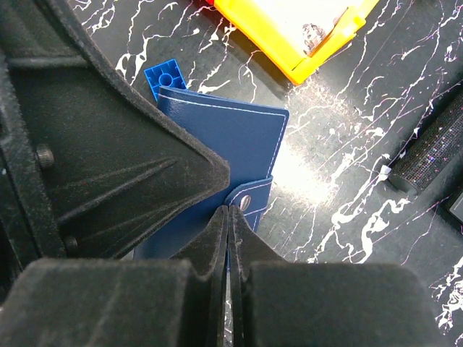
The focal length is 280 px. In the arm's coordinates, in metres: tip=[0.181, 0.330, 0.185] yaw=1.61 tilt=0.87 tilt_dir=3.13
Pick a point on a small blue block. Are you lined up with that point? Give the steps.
Small blue block: pixel (166, 74)
Going straight down, the gripper lands at: (221, 194)
Gap right in the image: about -0.053 m
Gap up in the image: about 0.117 m
Image right, in the arm's axes = (cos(yaw), sin(yaw)) = (cos(1.61), sin(1.61)) = (-0.039, 0.999)
Image up, in the arm's axes = (-sin(yaw), cos(yaw)) = (-0.999, -0.039)
Move = gap right * image right + gap up * image up = -0.053 * (-0.039, 0.999) + 0.117 * (-0.999, -0.039) = (-0.115, -0.058) m
Goal = tip + move = (0.181, 0.330) + (-0.115, -0.058) = (0.066, 0.272) m
Distance to move = sqrt((-0.115)^2 + (-0.058)^2) = 0.129 m
Lined up (within 0.02 m)? 0.129 >= 0.02, so no
